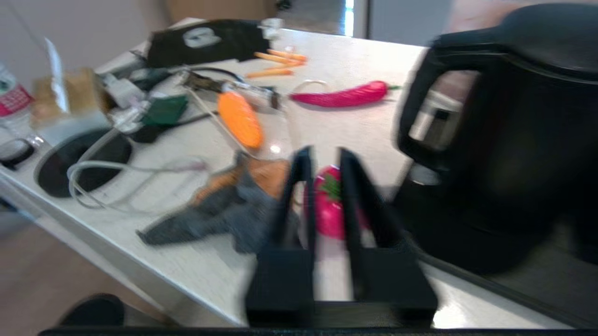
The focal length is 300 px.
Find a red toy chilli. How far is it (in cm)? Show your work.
Position in the image: (368, 94)
Edge pixels: (304, 102), (399, 88)
Size in pixels = sqrt((399 - 304)**2 + (102 - 88)**2) = 96 px
Physical size ~ 16.7 cm
Distance from the camera = focal length * physical size / size in pixels = 300 * 16.7 / 96 = 52.2 cm
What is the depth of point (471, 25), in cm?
39.2
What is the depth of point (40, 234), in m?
1.461
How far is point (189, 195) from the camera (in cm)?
40.8
